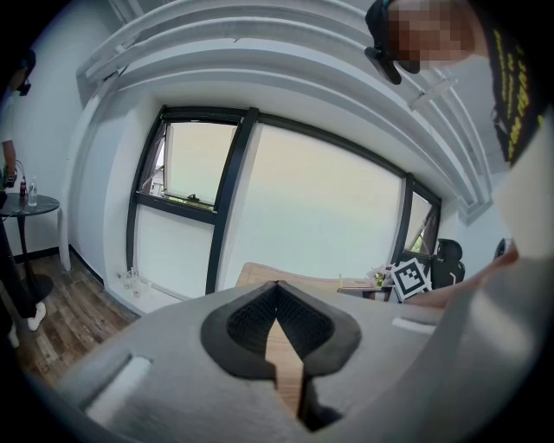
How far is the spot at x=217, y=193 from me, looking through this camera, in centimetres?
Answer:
Depth: 87.4 cm.
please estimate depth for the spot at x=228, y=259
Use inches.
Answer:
It's about 39.1 in away.
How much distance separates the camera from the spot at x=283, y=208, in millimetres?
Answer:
Depth: 1003 mm.
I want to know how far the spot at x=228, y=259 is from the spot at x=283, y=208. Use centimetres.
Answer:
60.3 cm or so.
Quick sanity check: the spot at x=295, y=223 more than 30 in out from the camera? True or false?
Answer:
True.
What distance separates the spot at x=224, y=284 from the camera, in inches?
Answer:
It's roughly 39.4 in from the lens.
